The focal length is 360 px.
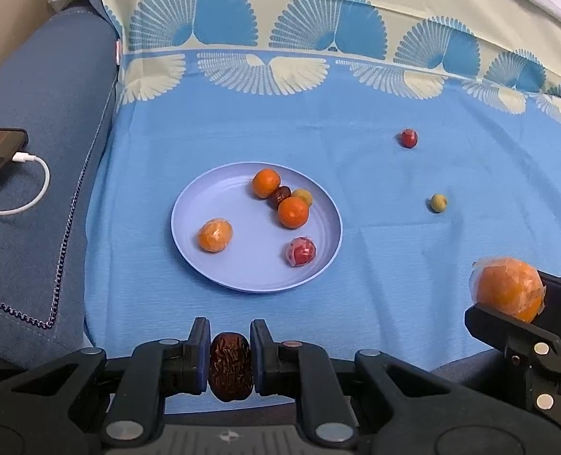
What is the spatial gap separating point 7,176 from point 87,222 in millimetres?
148

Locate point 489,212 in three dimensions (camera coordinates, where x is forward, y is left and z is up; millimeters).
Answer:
(492, -332, 26)

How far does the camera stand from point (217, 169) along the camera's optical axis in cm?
45.3

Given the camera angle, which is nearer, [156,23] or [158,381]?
[158,381]

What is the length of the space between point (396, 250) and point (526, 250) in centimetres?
23.7

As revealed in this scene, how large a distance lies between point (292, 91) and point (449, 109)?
1.128ft

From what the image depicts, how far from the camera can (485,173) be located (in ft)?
1.821

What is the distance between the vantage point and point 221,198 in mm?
444

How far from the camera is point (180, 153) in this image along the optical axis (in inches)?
19.87

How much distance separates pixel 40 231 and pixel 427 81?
816 mm

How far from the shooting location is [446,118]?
0.651 metres

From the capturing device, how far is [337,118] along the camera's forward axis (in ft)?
1.969

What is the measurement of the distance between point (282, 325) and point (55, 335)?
0.219m

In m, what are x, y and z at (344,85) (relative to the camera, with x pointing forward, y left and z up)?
(0.676, -0.135, 0.287)

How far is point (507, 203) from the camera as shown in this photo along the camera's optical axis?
0.512 m

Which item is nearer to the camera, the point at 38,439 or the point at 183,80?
the point at 38,439

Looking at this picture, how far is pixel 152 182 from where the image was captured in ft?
1.498

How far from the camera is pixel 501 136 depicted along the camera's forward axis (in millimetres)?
639

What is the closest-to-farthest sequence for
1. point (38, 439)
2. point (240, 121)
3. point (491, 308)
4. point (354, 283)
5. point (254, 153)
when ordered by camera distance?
1. point (38, 439)
2. point (491, 308)
3. point (354, 283)
4. point (254, 153)
5. point (240, 121)

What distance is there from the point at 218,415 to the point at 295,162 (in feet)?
1.179

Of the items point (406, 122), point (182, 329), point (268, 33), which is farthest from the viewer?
point (268, 33)

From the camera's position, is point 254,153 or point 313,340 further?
point 254,153

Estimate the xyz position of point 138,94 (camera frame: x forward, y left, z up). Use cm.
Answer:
(60.6, 26.3, 25.8)
